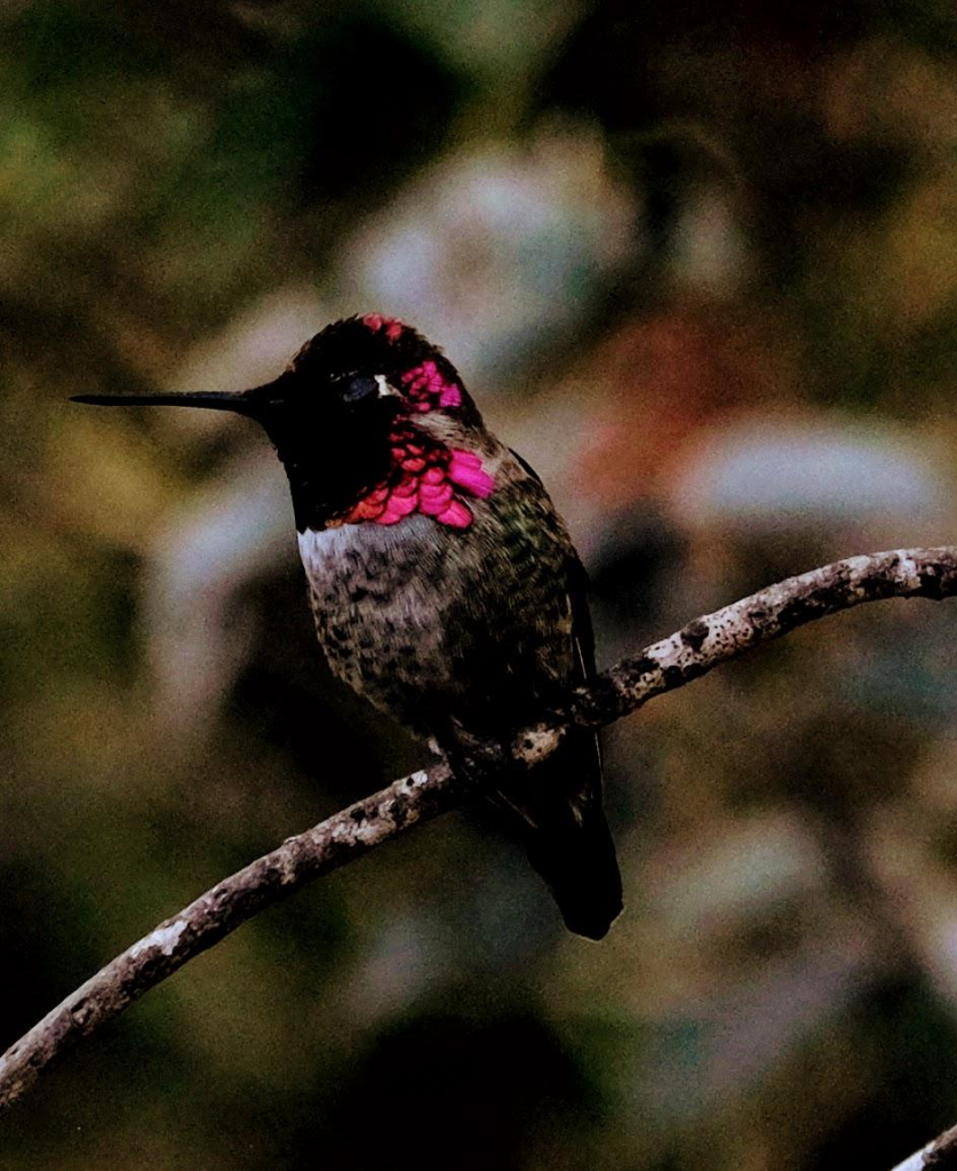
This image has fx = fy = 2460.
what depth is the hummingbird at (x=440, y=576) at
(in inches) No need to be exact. 10 in
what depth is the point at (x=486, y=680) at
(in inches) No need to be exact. 10 in
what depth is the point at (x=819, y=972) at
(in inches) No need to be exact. 10 in
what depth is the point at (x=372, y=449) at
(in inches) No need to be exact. 10 in
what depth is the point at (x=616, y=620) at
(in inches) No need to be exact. 10 in
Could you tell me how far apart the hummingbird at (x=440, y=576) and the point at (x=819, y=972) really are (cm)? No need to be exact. 6 cm
